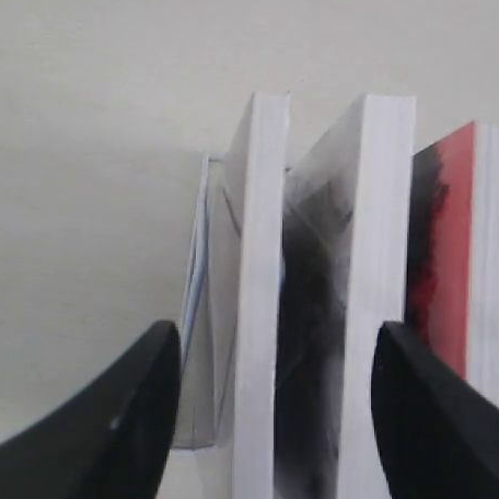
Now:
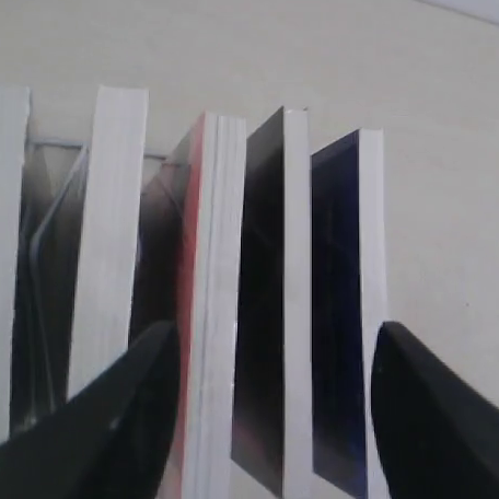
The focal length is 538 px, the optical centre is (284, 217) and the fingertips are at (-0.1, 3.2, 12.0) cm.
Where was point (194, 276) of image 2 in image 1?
[467, 316]
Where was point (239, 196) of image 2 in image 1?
out of view
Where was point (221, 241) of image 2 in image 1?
[498, 266]
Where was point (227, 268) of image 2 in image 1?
out of view
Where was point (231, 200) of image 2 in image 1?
out of view
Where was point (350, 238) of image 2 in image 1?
out of view
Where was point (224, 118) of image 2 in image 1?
[496, 128]
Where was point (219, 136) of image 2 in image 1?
[492, 147]
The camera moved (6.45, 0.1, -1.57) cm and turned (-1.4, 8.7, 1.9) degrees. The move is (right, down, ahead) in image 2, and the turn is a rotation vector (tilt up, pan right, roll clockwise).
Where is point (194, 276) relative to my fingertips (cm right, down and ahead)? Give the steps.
Same point in image 1: (467, 316)
Lens distortion: small
Without the rotation = (467, 316) rotated by (1.4, -8.7, -1.9) degrees = (382, 294)
Shift in x = 382 - 194 = 188 px
Pixels from centre = 382 - 284 = 98 px
Depth = (focal length × move right - pixels from centre × move ahead) / shift = (538 × 6.45 - 98 × (-1.57)) / 188 = (3470.1 - (-153.86)) / 188 = 3623.96 / 188 = 19.3 cm
Right of the camera = (x - centre x) × depth / focal length = (194 - 284) × 19.3 / 538 = -3.2 cm
Down from the camera = (y - centre y) × depth / focal length = (276 - 217) × 19.3 / 538 = 2.1 cm
Offset = (right, down, depth) - fingertips = (-3.2, 2.1, 19.3) - (-0.1, 3.2, 12.0) = (-3.1, -1.1, 7.3) cm
Would closing now pinch that exact spot? no
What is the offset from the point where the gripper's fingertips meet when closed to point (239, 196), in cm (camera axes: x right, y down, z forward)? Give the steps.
Same point in image 1: out of view, so can't triangulate
Depth ≈ 20.2 cm
Right of the camera = (x - centre x) × depth / focal length = (239 - 284) × 20.2 / 538 = -1.7 cm
Down from the camera = (y - centre y) × depth / focal length = (196 - 217) × 20.2 / 538 = -0.8 cm
Offset = (right, down, depth) - fingertips = (-1.7, -0.8, 20.2) - (-0.1, 3.2, 12.0) = (-1.6, -4.0, 8.2) cm
Would closing now pinch that exact spot? no
